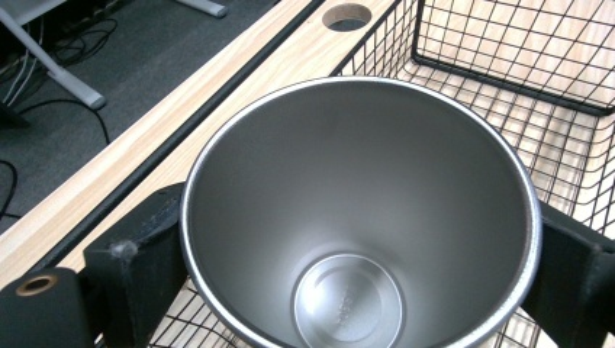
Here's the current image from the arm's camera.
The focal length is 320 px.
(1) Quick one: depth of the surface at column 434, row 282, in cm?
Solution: ~9.3 centimetres
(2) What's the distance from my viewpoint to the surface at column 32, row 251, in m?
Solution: ~0.222 metres
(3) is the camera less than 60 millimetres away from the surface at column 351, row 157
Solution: no
